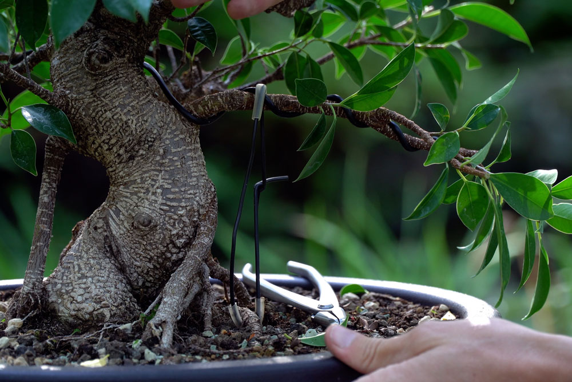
### From end to end, how long is the glossy green leaf near x=501, y=251?
7.1 cm

### Not the pixel distance, the real one: how far is the bonsai wire cutter near x=306, y=304 from the tree branch near x=365, y=117?
16.4 cm

